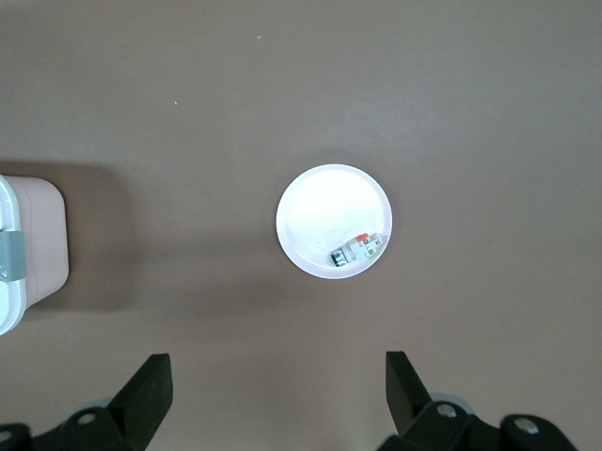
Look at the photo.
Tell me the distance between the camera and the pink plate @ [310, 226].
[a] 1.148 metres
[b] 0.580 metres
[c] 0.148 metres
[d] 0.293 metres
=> b
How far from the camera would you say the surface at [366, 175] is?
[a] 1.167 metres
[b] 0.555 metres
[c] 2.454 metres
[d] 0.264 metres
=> b
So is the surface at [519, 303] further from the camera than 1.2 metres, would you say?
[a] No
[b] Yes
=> a
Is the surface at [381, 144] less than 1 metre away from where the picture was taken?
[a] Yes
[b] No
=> a
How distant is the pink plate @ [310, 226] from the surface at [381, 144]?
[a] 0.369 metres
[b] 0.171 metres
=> b
